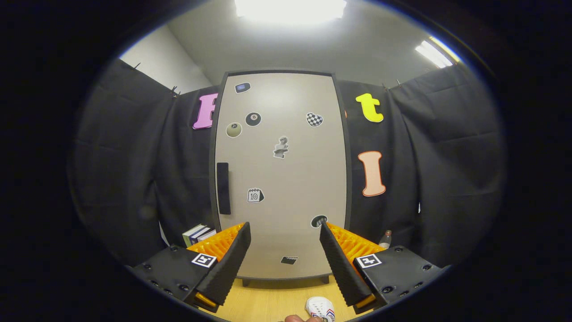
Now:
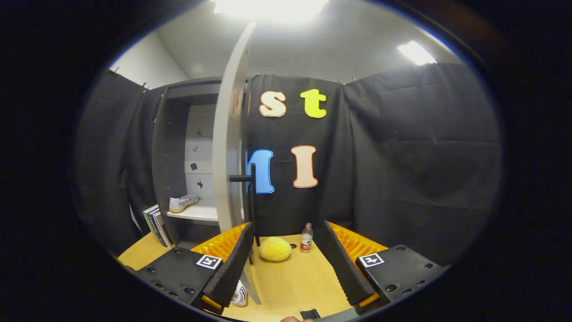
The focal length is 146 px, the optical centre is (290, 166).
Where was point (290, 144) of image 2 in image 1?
[356, 151]
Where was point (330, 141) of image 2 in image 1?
[390, 146]
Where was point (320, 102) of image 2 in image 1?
[375, 106]
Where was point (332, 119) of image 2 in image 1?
[389, 123]
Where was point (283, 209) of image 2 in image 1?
[352, 221]
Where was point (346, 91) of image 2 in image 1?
[395, 94]
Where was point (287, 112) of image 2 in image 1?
[348, 117]
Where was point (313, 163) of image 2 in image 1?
[380, 169]
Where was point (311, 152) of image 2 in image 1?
[377, 158]
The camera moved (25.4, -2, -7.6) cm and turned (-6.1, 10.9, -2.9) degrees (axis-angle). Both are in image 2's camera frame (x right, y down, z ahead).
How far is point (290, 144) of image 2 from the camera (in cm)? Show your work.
In image 1: (356, 151)
Lens distortion: too large to triangulate
Depth ≈ 95.7 cm
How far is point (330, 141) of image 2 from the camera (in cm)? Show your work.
In image 1: (390, 146)
Lens distortion: too large to triangulate
Depth ≈ 98.5 cm
